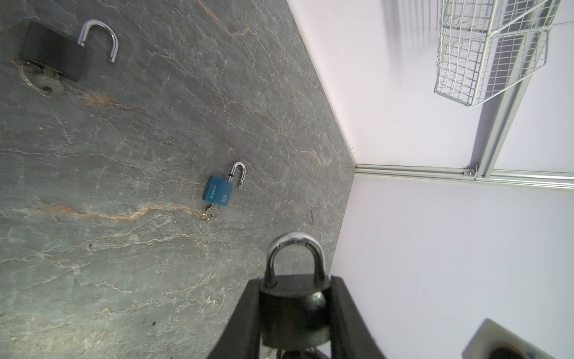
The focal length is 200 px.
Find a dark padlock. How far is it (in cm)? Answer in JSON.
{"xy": [294, 297], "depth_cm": 7.7}
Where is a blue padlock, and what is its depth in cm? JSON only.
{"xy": [218, 190], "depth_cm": 29.0}
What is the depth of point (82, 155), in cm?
18.7
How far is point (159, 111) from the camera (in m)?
0.235
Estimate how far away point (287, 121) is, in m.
0.432
